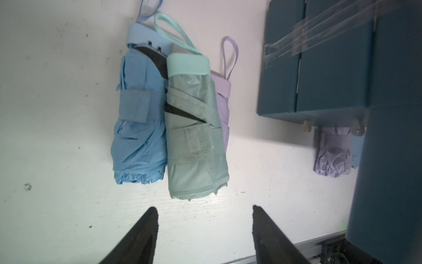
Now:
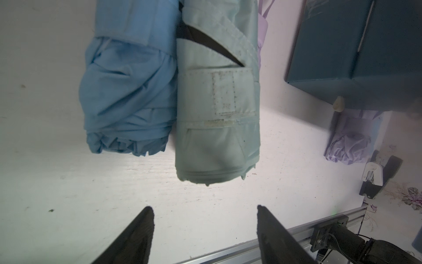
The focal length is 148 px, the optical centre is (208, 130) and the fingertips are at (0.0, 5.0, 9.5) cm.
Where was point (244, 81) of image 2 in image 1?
[205, 131]
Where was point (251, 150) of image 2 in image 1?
[218, 173]
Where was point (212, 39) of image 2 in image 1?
[183, 111]
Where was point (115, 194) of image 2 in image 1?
[131, 213]
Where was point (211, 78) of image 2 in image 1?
[183, 133]
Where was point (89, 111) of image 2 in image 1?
[116, 160]
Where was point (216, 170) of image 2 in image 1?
[193, 189]
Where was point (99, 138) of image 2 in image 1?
[121, 174]
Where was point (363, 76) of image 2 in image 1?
[303, 111]
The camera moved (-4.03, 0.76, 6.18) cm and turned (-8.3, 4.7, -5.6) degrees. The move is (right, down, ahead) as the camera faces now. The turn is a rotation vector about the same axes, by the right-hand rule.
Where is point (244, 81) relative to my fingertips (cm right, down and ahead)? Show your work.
In image 1: (205, 131)
Lens distortion: small
Corrected for the turn = (205, 131) rotated by (8.3, -4.7, 5.6) degrees = (194, 108)
Parallax in x = 194 − 244 = -50 px
Pixels from centre = 194 − 208 = -14 px
Depth = (focal length × move right − pixels from centre × move ahead) ÷ parallax = (148 × (-4.03) − (-14) × 6.18) ÷ (-50) = (-596.44 − (-86.52)) ÷ (-50) = -509.92 ÷ (-50) = 10.2 cm
Right of the camera ≈ 2.5 cm
Down from the camera ≈ -3.2 cm
From the fingertips = (right, down, depth) − fingertips = (2.5, -3.2, 10.2) − (0.0, 5.0, 9.5) = (2.5, -8.2, 0.7) cm
Is that point where the fingertips would close? no
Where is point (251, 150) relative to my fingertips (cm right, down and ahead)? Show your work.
In image 1: (218, 173)
Lens distortion: small
Corrected for the turn = (218, 173) rotated by (8.3, -4.7, 5.6) degrees = (203, 151)
Parallax in x = 203 − 251 = -48 px
Pixels from centre = 203 − 208 = -5 px
Depth = (focal length × move right − pixels from centre × move ahead) ÷ parallax = (148 × (-4.03) − (-5) × 6.18) ÷ (-48) = (-596.44 − (-30.9)) ÷ (-48) = -565.54 ÷ (-48) = 11.8 cm
Right of the camera = (x − centre x) × depth ÷ focal length = (251 − 208) × 11.8 ÷ 148 = 3.4 cm
Down from the camera = (y − centre y) × depth ÷ focal length = (150 − 130) × 11.8 ÷ 148 = 1.6 cm
From the fingertips = (right, down, depth) − fingertips = (3.4, 1.6, 11.8) − (0.0, 5.0, 9.5) = (3.4, -3.4, 2.3) cm
Is that point where the fingertips would close? no
